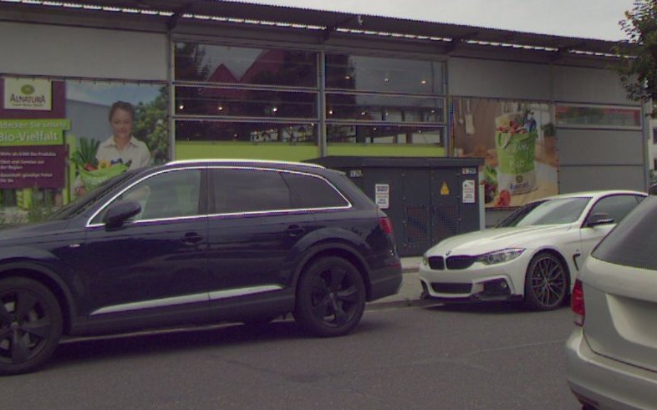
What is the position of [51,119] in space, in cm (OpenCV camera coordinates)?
(-542, -159, 1571)

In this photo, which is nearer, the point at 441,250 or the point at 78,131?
the point at 441,250

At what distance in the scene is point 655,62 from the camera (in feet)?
64.6

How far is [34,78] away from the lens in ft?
50.8

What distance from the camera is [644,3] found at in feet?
68.4

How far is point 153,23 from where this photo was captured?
16.9m

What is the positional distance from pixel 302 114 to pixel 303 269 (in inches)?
438

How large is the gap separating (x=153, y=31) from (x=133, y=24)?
44cm

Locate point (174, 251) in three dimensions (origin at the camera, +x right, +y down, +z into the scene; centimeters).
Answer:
(-138, 40, 734)

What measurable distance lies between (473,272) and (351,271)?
2.05m

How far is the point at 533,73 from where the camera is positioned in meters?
22.7

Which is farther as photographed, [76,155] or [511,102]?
[511,102]

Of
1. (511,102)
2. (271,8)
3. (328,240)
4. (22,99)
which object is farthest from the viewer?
(511,102)

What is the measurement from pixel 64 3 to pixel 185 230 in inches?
393

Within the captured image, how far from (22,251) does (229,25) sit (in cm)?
1196

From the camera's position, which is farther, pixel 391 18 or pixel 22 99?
pixel 391 18

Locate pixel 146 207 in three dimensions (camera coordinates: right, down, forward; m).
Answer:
(-1.99, 0.03, 8.91)

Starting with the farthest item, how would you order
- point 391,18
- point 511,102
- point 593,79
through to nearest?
1. point 593,79
2. point 511,102
3. point 391,18

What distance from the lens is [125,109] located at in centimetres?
1650

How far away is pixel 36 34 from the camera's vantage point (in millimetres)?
15564

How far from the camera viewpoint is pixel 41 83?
15542mm

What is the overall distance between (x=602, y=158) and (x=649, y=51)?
4380 mm

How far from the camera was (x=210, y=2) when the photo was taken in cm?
1700
